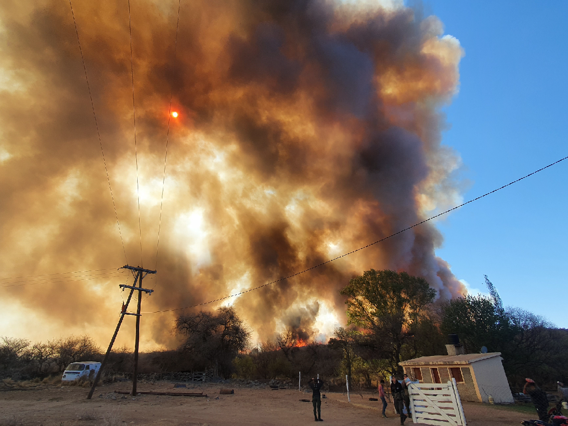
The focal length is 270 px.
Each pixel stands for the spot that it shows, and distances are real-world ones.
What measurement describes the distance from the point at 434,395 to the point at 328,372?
4080 cm

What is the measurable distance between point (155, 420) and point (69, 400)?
11474 mm

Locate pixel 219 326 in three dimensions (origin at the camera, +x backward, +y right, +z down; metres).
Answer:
(-47.94, -11.27, 20.01)

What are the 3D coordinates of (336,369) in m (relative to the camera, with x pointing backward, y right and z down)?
(-44.53, 8.62, 25.57)

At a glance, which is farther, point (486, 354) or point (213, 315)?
point (213, 315)

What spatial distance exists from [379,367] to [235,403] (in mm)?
23514

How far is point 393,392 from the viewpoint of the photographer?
1195 centimetres

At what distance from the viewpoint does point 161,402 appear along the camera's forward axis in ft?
58.6

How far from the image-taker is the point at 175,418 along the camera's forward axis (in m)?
11.9

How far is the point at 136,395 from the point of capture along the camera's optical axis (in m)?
21.4

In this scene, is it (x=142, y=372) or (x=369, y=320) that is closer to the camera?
(x=369, y=320)

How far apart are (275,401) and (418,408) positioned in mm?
12197

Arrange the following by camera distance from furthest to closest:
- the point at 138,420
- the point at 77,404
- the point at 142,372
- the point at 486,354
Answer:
1. the point at 142,372
2. the point at 486,354
3. the point at 77,404
4. the point at 138,420

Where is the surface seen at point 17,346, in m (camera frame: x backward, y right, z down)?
(-40.53, -39.55, 19.84)

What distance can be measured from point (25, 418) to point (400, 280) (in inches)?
1503

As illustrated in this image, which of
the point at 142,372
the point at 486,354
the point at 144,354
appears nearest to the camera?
the point at 486,354

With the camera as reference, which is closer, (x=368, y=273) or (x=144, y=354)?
(x=368, y=273)

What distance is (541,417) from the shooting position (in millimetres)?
8773

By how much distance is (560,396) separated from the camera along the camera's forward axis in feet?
69.0

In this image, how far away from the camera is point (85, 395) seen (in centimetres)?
2061

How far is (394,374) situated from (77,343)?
5226 cm

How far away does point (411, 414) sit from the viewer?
11.9 m

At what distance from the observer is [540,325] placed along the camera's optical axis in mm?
34031
